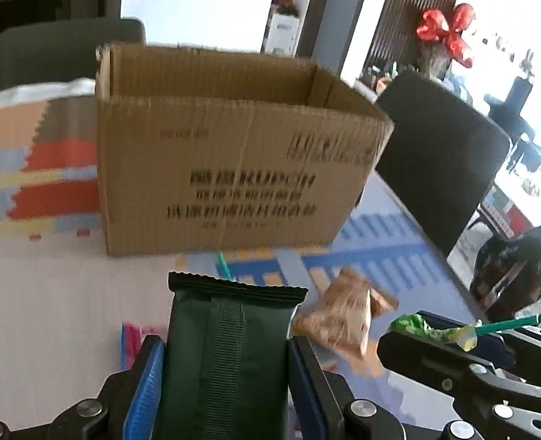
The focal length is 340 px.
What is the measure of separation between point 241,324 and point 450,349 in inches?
3.45

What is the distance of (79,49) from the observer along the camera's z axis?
606 millimetres

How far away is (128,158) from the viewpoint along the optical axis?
0.214 m

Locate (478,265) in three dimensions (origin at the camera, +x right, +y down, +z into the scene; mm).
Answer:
(452, 83, 636)

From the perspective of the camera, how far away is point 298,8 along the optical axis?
3167 millimetres

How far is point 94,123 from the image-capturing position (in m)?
0.446

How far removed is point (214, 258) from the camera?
1.015ft

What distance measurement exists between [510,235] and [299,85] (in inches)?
75.23

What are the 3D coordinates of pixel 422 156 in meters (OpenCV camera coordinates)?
(0.368, -0.159, 0.759)

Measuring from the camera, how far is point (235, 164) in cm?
24.8

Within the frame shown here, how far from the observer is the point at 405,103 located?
79.4 centimetres

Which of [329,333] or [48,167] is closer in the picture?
[329,333]

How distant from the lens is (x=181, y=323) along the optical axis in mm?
115

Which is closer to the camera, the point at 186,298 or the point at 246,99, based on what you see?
the point at 186,298

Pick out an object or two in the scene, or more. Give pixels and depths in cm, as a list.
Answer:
- dark green foil snack packet (223,397): 10.2 cm

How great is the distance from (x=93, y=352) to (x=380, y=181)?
445 mm

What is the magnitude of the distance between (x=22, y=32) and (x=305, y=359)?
849mm

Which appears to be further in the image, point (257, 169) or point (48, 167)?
point (48, 167)
